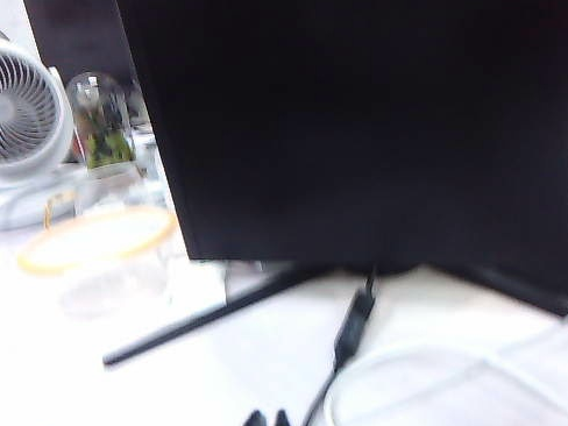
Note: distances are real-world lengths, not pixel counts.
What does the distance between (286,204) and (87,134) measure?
0.694 metres

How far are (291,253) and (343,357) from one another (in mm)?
121

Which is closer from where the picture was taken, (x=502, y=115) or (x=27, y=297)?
(x=502, y=115)

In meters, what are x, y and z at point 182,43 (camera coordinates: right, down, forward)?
(-0.084, -0.141, 0.448)

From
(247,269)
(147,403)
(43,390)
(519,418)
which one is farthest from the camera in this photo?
(247,269)

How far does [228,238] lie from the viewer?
20.64 inches

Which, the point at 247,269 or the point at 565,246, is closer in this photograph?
the point at 565,246

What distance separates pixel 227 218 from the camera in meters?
0.514

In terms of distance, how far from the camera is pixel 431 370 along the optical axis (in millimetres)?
401

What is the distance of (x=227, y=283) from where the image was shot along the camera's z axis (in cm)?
58.9

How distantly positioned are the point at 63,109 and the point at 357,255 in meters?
0.659

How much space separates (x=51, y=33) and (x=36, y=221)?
107.1 cm

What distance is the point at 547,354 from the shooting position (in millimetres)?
396

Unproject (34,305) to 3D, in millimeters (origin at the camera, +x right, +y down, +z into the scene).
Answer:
(-283, 105, 627)

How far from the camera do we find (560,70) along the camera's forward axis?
0.355 metres

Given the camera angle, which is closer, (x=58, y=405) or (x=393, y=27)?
(x=393, y=27)

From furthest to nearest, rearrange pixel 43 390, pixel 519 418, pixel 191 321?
pixel 191 321 > pixel 43 390 > pixel 519 418

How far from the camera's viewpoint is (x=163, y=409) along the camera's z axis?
0.417 m

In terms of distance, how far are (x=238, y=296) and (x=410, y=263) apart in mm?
184

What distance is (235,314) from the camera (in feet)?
1.743

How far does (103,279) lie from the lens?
58.2 centimetres

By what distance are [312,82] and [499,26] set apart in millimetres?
144

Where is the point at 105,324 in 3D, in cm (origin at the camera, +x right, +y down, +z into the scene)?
(-18.2, 11.4, 55.7)
